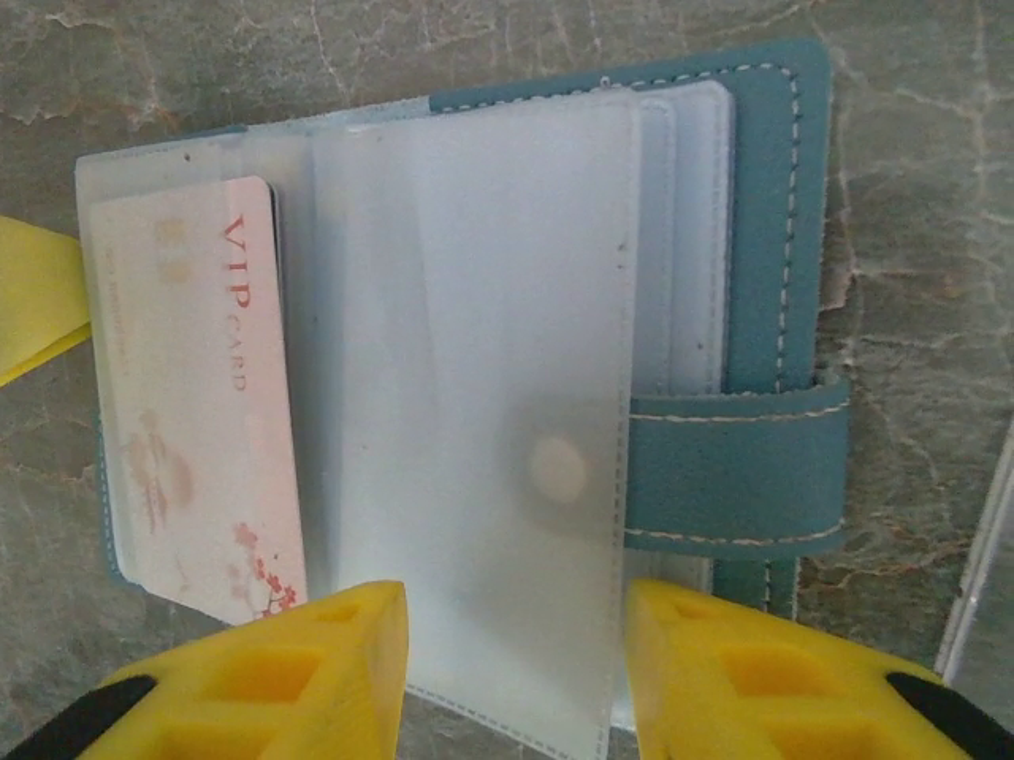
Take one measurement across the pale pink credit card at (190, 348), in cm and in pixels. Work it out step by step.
True size ≈ 8.5 cm
Edge pixels: (176, 190), (214, 616)
Size in the image = √((214 − 176)² + (616 − 190)²) = 428 px
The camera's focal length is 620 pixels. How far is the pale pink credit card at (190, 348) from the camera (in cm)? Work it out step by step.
Distance from the camera = focal length × true size ÷ size in the image = 620 × 8.5 ÷ 428 = 12.3 cm
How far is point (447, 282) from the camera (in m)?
0.096
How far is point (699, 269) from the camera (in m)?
0.082
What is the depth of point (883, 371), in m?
0.081
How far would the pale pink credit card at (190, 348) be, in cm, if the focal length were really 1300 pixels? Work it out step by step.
Distance from the camera = focal length × true size ÷ size in the image = 1300 × 8.5 ÷ 428 = 25.8 cm
